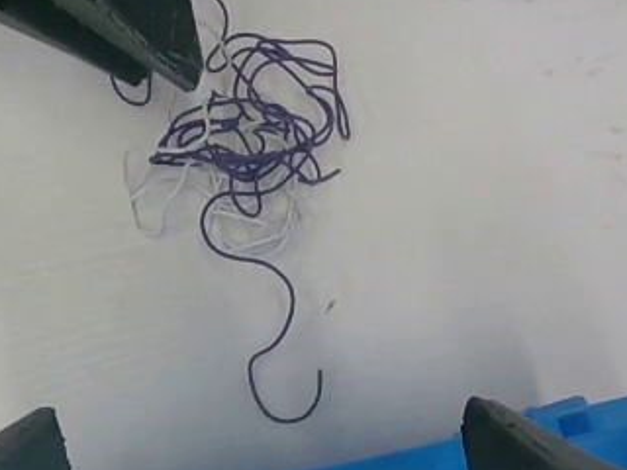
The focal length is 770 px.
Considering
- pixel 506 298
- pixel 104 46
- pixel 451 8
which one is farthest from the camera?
pixel 451 8

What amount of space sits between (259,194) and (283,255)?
33mm

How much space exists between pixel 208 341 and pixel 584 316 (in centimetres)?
19.0

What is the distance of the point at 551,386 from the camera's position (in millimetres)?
373

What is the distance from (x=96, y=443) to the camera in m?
0.324

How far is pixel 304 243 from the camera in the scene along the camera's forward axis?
376mm

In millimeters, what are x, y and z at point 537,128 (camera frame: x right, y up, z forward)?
(119, 56, 425)

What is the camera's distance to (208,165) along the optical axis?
38.1 cm

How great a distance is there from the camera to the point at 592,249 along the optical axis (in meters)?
0.404

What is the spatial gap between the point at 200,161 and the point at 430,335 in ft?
0.461

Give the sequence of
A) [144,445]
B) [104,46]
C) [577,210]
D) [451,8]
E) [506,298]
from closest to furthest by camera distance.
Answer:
[104,46] → [144,445] → [506,298] → [577,210] → [451,8]

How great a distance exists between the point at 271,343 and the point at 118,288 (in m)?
0.076

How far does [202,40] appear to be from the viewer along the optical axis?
40.7 centimetres

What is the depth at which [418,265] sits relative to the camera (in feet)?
1.257

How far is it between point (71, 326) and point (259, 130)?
0.135m

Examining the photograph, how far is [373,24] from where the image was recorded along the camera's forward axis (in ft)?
1.411

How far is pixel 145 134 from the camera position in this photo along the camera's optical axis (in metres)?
0.382

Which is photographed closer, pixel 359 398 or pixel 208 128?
pixel 359 398

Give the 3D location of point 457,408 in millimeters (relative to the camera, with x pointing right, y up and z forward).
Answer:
(68, -83, 360)

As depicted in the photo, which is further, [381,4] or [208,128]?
[381,4]

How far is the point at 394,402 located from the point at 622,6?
0.898 feet

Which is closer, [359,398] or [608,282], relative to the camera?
[359,398]

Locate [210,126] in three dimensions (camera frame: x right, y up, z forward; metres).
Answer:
(-0.052, 0.053, 0.389)
